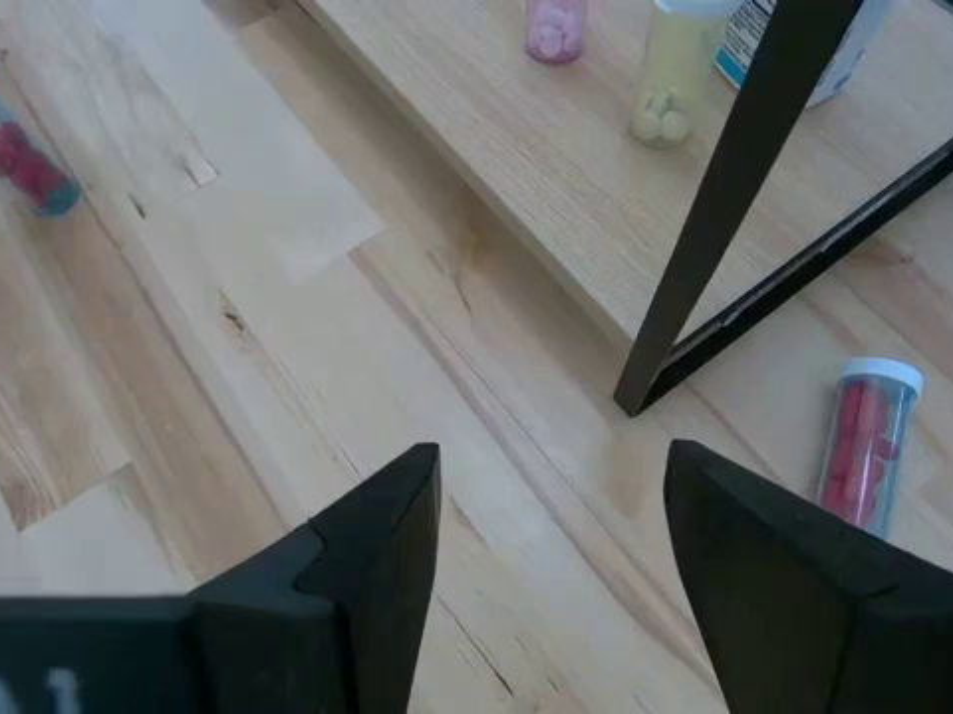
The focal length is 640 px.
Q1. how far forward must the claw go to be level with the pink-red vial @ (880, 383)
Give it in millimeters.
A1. Approximately 107 millimeters.

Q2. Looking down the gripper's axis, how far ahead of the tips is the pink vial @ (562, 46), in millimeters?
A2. 173 millimeters more.

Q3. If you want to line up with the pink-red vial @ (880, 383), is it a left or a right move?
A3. Right, no doubt.

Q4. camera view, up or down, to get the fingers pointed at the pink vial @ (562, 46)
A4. Up in the wrist-cam view.

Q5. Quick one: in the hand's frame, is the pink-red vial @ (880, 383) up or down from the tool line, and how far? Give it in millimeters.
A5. You'd move 29 millimeters down.

